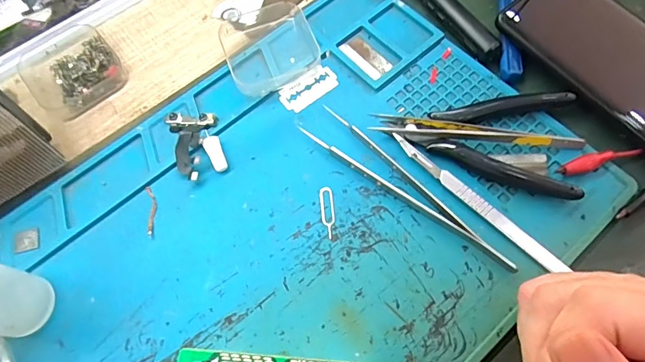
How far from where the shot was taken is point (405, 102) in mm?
300

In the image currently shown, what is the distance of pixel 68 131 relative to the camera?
0.309 meters

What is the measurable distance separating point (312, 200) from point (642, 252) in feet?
0.636

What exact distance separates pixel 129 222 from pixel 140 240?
0.048 feet

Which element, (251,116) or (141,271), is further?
(251,116)

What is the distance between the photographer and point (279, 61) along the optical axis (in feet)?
1.029

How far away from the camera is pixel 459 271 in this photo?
253 millimetres

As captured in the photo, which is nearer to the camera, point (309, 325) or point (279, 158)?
point (309, 325)

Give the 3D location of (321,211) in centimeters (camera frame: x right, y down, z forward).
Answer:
(-0.1, 1.9, 27.1)

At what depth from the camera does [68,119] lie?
31.2cm

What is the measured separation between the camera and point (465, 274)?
25.2cm

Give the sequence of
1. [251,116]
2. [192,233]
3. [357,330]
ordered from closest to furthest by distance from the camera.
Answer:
[357,330]
[192,233]
[251,116]

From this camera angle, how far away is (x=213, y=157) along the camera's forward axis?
0.283 m

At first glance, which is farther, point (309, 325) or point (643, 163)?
point (643, 163)

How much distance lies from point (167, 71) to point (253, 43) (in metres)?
0.067

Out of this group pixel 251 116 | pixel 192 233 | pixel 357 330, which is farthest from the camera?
pixel 251 116

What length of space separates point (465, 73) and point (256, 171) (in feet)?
0.525

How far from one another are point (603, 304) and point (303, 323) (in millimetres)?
147

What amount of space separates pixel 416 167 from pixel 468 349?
0.357 ft

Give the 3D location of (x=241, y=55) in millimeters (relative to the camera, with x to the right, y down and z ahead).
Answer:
(-58, -90, 316)

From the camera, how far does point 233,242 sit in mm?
266

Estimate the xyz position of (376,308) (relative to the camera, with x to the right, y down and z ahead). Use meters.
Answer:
(0.031, 0.072, 0.247)

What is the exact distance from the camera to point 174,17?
1.136 ft
